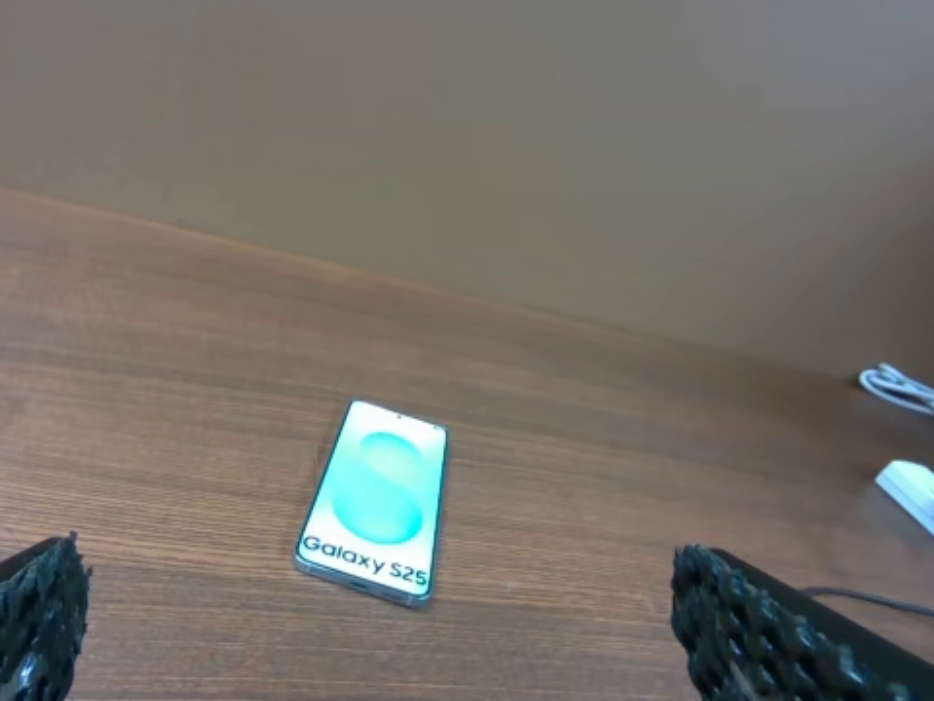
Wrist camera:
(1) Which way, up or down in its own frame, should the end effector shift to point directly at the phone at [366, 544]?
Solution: down
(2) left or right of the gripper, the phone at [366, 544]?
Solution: left
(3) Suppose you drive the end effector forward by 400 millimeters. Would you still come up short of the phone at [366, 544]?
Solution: no
